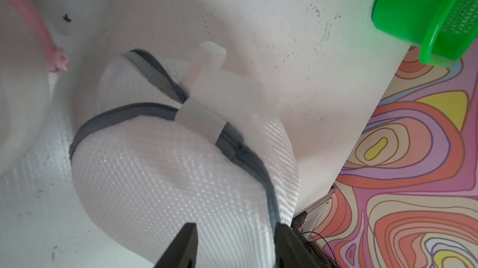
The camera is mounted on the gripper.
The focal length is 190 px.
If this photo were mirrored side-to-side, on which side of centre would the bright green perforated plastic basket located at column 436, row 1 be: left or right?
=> Left
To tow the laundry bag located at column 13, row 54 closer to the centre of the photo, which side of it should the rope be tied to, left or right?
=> Right
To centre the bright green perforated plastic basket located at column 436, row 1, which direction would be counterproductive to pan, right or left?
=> Left
